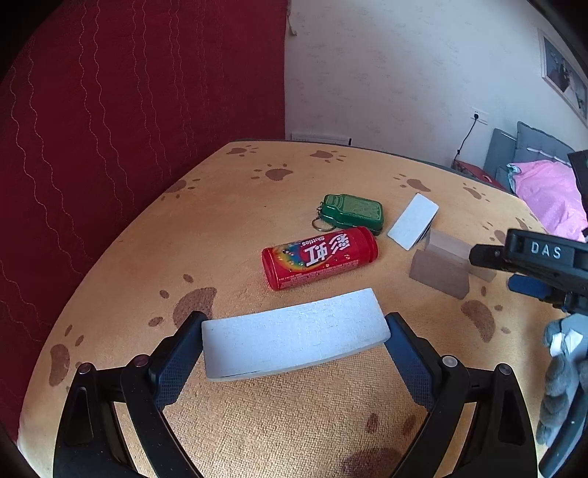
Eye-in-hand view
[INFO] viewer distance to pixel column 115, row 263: 0.185 m
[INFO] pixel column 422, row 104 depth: 1.073 m
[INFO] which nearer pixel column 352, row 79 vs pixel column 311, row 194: pixel column 311, row 194
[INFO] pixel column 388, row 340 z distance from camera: 0.100 m
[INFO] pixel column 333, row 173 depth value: 0.322 m
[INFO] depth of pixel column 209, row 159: 0.376 m
